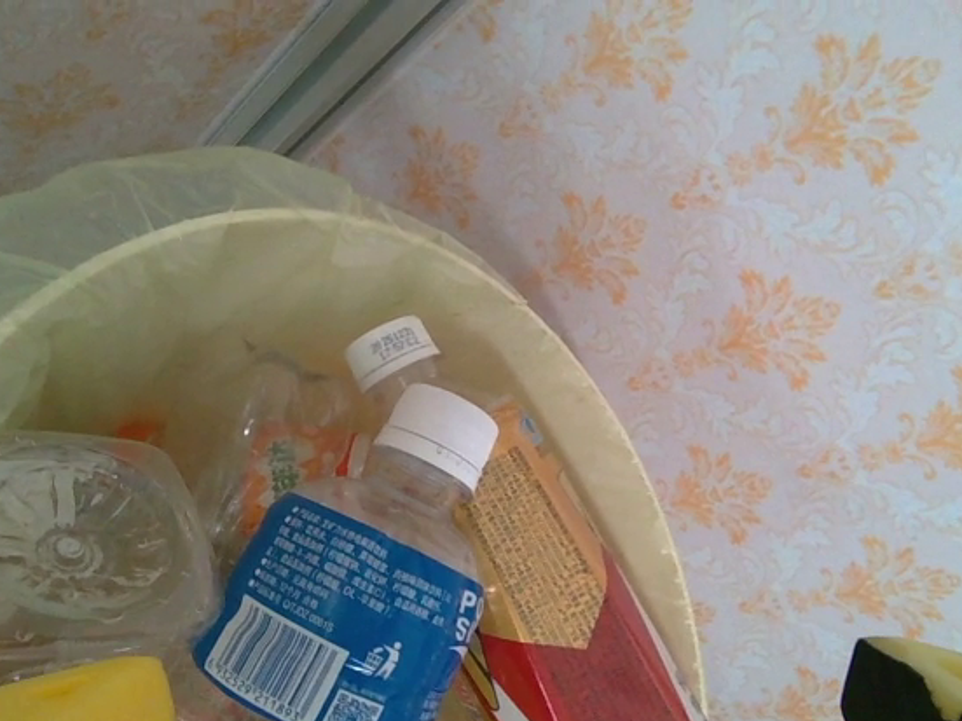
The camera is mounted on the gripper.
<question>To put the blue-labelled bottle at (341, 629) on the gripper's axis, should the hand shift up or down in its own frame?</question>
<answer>Down.</answer>
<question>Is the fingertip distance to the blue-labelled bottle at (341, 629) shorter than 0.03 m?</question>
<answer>No.</answer>
